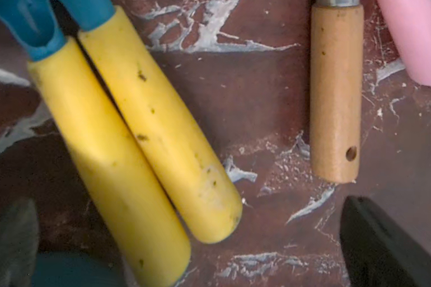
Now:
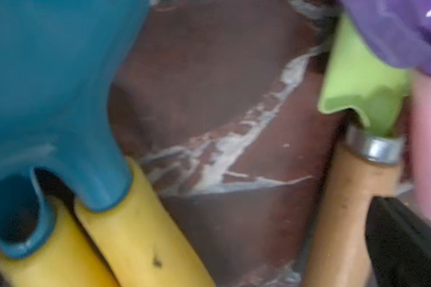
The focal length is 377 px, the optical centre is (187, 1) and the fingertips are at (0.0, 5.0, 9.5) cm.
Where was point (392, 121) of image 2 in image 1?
out of view
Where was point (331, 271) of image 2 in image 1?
[326, 113]
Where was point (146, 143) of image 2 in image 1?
[149, 1]
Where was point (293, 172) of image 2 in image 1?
[280, 38]
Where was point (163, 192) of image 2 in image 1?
[171, 45]
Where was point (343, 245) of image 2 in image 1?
[330, 87]
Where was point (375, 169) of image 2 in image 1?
[338, 12]
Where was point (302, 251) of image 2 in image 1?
[309, 123]
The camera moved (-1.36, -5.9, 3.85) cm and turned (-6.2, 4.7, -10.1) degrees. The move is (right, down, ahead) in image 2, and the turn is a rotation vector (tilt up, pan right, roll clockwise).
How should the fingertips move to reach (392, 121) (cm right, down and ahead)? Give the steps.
Same point in image 1: out of view, so can't triangulate
Estimated depth ≈ 14.3 cm
Right of the camera ≈ 7.8 cm
Down from the camera ≈ 4.3 cm
From the fingertips = (right, down, depth) - fingertips = (7.8, 4.3, 14.3) - (0.0, 5.0, 9.5) = (7.8, -0.7, 4.8) cm
Between the fingers? no
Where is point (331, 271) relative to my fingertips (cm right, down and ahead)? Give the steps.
Same point in image 1: (326, 113)
Lens distortion: small
Corrected for the turn = (326, 113) rotated by (6.2, -4.7, 10.1) degrees = (272, 87)
Shift in y = 87 - 271 = -184 px
Pixels from centre = 87 - 1 = 86 px
Depth = (focal length * move down - pixels from centre * move ahead) / shift = (377 * (-5.9) - 86 * 3.85) / (-184) = (-2224.3 - 331.1) / (-184) = -2555.4 / (-184) = 13.9 cm
Right of the camera ≈ 5.3 cm
Down from the camera ≈ 9.4 cm
From the fingertips = (right, down, depth) - fingertips = (5.3, 9.4, 13.9) - (0.0, 5.0, 9.5) = (5.3, 4.4, 4.4) cm
Between the fingers? no
